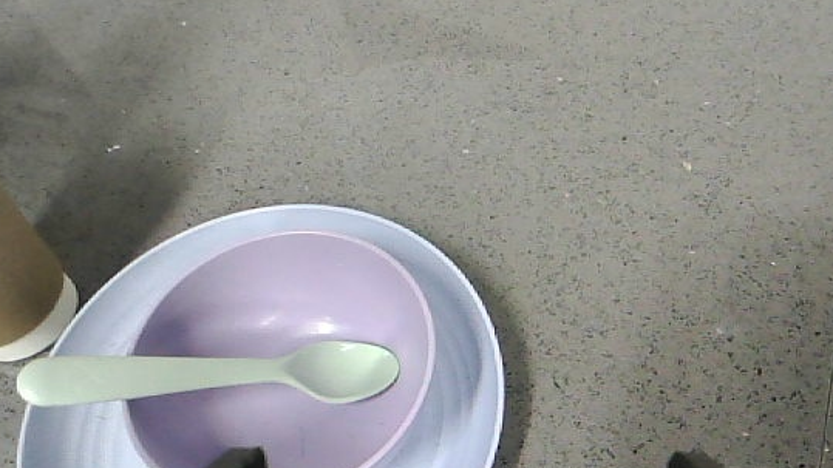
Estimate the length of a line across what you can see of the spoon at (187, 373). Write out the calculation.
True span ≈ 15.4 cm
Opposite edges: (19, 375), (397, 371)
Span in pixels = sqrt((397 - 19)^2 + (375 - 371)^2) = 378 px
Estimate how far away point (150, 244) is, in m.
0.44
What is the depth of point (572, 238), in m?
0.42
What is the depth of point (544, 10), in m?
0.53
